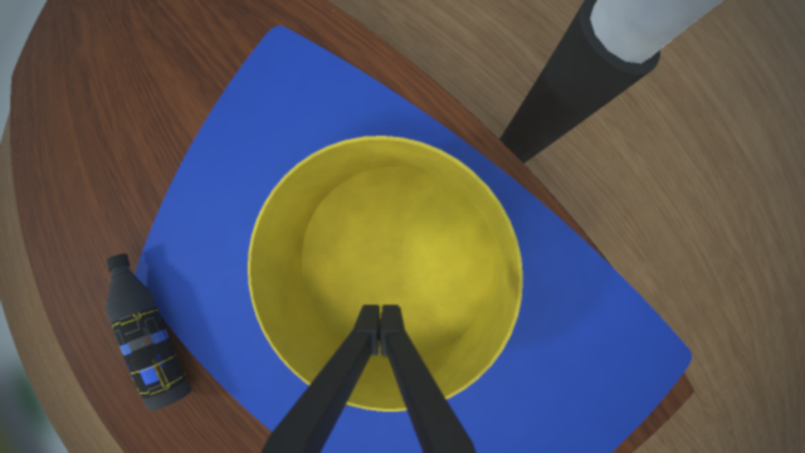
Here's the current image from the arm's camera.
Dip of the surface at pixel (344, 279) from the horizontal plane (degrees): 0
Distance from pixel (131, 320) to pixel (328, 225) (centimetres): 25.3
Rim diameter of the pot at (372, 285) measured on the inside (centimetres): 17.3
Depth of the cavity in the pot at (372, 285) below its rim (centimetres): 7.1
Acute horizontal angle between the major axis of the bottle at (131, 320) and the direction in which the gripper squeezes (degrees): 69
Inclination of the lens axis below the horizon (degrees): 82
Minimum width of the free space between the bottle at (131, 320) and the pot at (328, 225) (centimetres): 19.2
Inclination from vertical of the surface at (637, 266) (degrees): 90
